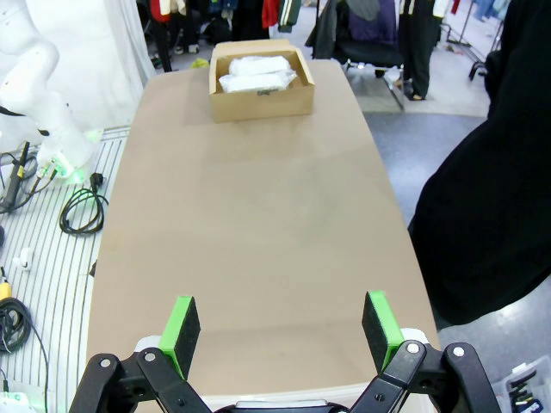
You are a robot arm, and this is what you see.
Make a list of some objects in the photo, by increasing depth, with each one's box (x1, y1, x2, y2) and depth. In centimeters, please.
white plastic-wrapped package: [220, 70, 296, 93]; 70.4 cm
open cardboard box: [209, 40, 314, 122]; 70.7 cm
white plastic-wrapped package: [229, 56, 291, 76]; 73.8 cm
black coiled cable: [59, 173, 108, 235]; 73.9 cm
black chair: [333, 2, 405, 110]; 193.0 cm

